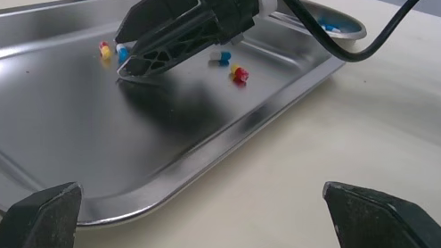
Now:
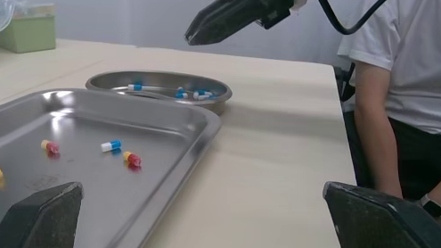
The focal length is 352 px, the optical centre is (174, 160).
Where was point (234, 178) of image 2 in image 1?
[345, 121]
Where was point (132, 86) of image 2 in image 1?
hidden
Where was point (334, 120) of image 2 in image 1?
out of view
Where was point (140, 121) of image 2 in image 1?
[255, 40]
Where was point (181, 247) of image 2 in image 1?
[271, 168]
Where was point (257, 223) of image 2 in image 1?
[361, 171]
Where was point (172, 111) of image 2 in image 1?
[294, 35]
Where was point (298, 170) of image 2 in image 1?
[423, 133]
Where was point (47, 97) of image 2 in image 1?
out of view
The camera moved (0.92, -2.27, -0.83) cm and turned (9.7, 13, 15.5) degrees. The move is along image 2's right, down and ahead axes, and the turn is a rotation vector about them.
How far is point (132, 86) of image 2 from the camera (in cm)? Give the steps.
Same point in image 1: hidden, so can't triangulate
Depth by eye ≈ 46.6 cm
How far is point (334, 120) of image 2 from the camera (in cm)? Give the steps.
Same point in image 1: out of view, so can't triangulate
Depth by eye ≈ 40.7 cm
